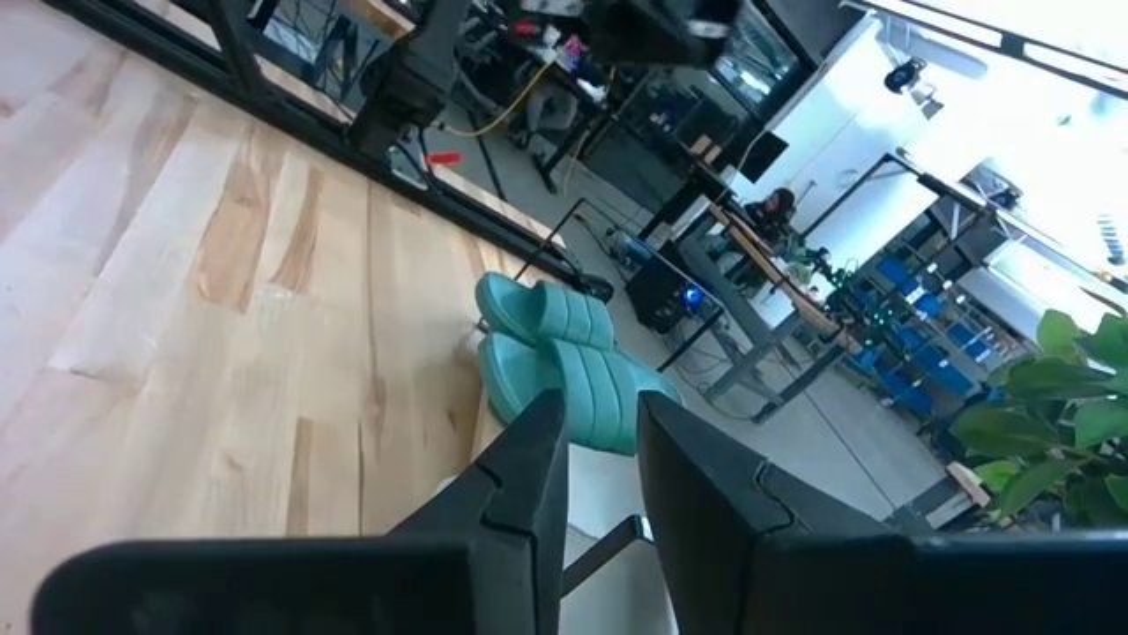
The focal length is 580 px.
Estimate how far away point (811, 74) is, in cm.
485.8
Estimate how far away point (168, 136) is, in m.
0.509
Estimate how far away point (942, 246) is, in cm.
439.6
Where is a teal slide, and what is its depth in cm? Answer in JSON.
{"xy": [538, 314], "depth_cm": 53.8}
